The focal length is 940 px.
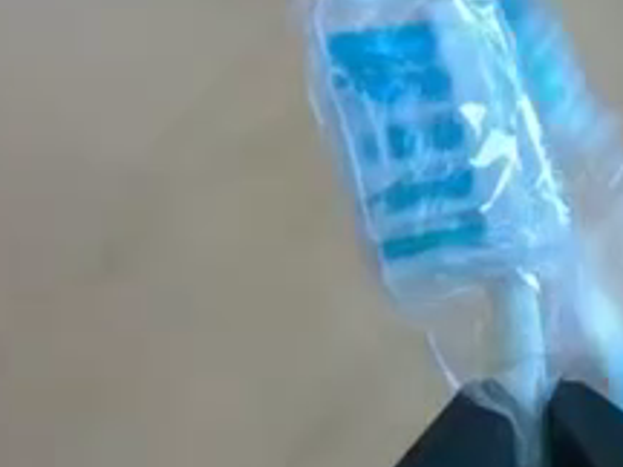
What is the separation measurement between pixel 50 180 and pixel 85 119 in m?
0.012

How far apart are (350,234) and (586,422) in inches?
3.18

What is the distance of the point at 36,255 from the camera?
0.508ft

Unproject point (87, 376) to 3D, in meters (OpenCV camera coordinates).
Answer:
(-0.034, 0.022, 0.149)

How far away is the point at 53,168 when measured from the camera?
16.1cm

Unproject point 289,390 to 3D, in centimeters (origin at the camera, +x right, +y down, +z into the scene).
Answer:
(-0.3, 2.6, 15.3)

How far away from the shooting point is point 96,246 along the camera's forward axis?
6.17 inches

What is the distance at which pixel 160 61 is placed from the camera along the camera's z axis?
0.171 meters

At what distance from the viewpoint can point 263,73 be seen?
0.174 m

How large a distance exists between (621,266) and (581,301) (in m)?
0.012

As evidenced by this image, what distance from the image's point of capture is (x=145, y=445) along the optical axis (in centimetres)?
14.6

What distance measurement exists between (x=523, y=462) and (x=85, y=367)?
0.256 feet

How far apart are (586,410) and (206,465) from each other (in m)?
0.072

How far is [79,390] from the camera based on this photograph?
14.8cm

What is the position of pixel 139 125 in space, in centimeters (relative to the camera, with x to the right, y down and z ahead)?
(-2.9, -1.8, 16.6)

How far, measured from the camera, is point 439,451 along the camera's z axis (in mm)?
84

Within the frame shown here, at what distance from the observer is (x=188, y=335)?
15.4 centimetres

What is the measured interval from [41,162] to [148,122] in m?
0.019
